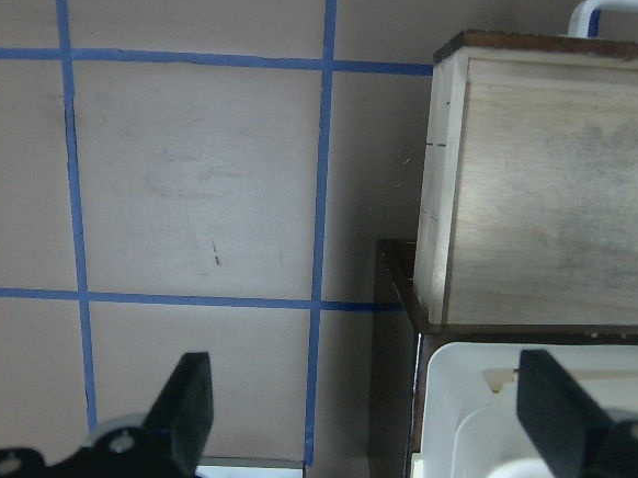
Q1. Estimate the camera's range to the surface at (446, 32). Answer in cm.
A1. 48.0

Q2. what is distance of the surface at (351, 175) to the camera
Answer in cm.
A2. 52.1

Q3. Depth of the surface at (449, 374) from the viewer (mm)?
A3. 320

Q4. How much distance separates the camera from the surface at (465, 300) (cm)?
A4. 37.6

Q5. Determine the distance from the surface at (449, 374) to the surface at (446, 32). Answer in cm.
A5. 32.7

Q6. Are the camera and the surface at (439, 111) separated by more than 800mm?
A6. No.

